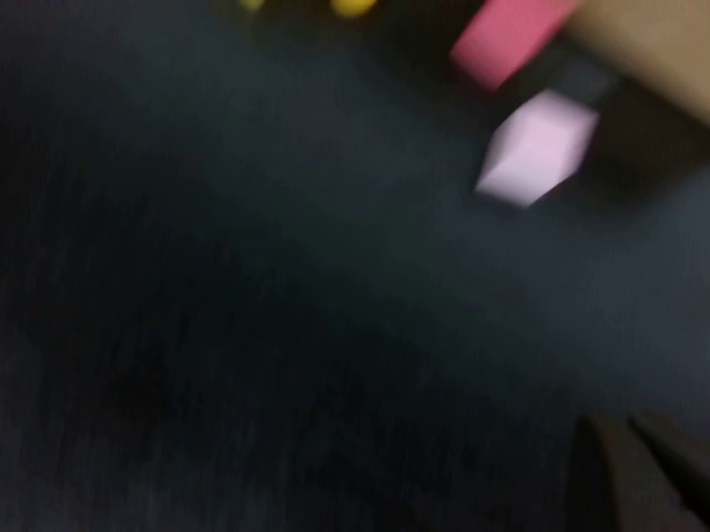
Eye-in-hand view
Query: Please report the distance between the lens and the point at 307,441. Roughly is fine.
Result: 37 centimetres
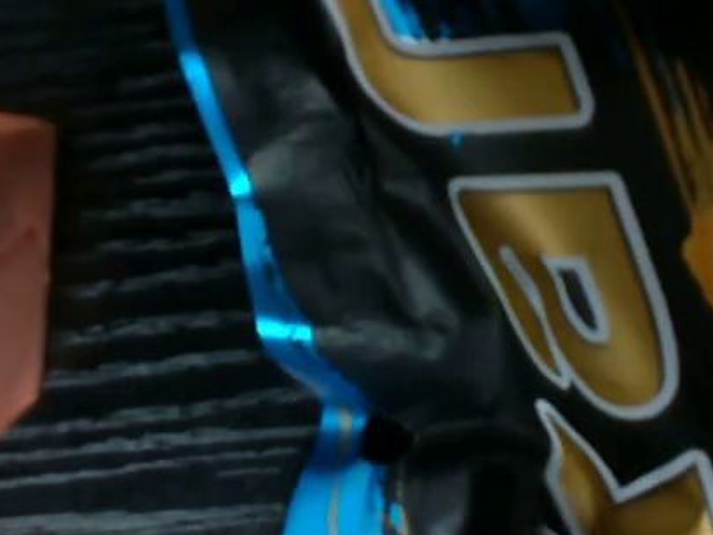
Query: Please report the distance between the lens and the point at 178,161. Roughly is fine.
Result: 14 centimetres
